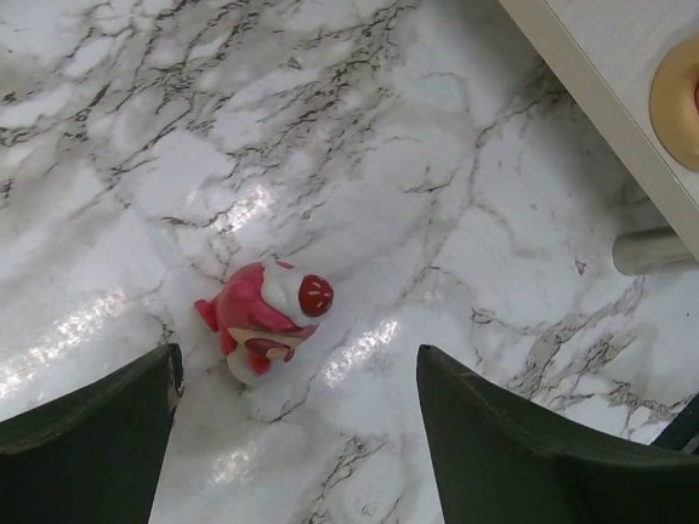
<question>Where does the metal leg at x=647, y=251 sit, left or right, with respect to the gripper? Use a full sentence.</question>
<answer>From the hand's current position, the metal leg at x=647, y=251 is to the right.</answer>
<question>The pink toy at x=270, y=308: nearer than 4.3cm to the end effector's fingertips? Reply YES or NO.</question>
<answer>YES.</answer>
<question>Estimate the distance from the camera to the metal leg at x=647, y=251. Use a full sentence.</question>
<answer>The camera sees the metal leg at x=647, y=251 at a depth of 25cm.</answer>
